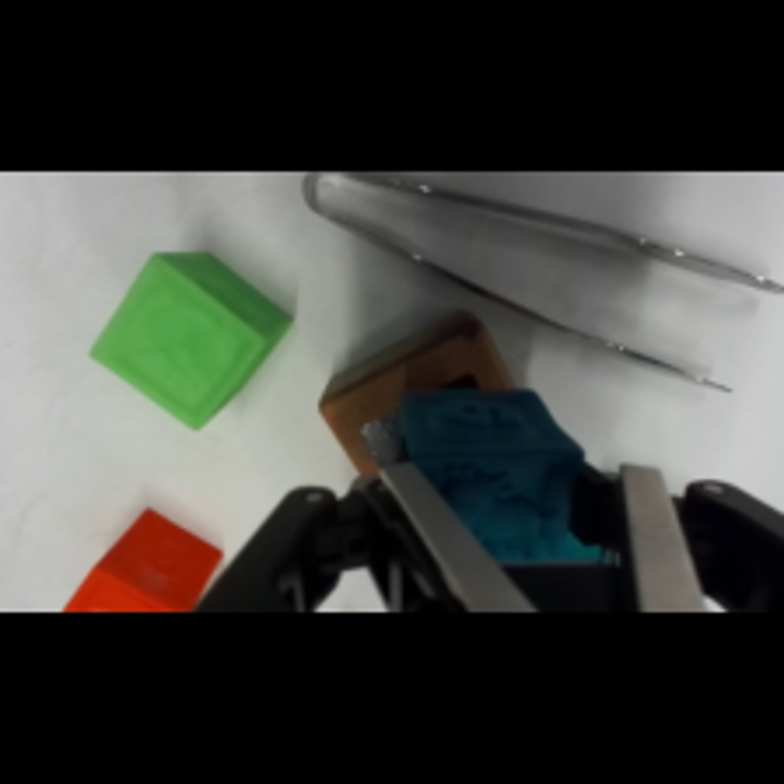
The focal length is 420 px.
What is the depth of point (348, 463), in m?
0.248
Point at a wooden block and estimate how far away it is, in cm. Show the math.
Pixel: (456, 351)
Endpoints: (336, 438), (490, 339)
Size in the image = √((490 − 336)² + (438 − 339)²) = 183 px
Actual size ≈ 8.4 cm
Depth = focal length × actual size / size in the image = 420 × 8.4 / 183 = 19.3 cm
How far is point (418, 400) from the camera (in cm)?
15.9
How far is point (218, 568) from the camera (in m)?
0.265
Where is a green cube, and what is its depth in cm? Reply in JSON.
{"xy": [190, 334], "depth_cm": 17.6}
